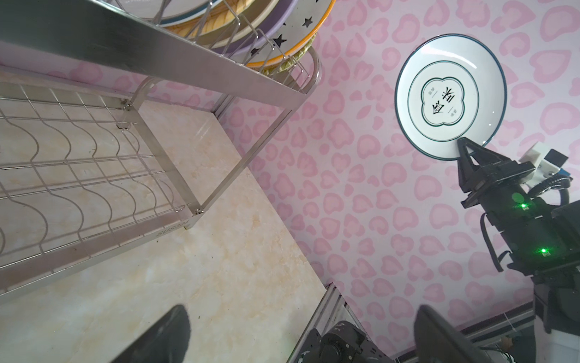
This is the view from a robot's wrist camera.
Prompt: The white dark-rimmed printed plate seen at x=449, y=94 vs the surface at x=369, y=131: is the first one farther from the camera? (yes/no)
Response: No.

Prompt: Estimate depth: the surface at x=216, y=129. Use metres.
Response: That's 0.831 m.

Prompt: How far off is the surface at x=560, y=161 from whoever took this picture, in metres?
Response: Maybe 0.345 m.

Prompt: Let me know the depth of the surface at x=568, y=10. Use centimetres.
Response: The depth is 51.4 cm.

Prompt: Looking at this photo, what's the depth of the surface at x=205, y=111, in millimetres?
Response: Roughly 876 mm from the viewpoint.

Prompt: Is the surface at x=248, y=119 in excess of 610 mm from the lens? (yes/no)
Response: Yes.

